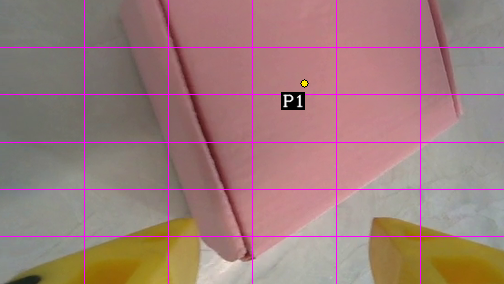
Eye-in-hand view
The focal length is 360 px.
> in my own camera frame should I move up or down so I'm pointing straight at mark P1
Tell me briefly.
Up, toward mark P1.
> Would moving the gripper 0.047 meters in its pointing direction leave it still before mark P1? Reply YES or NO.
YES
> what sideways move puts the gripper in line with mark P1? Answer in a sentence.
It's 0.01 meters to the right.
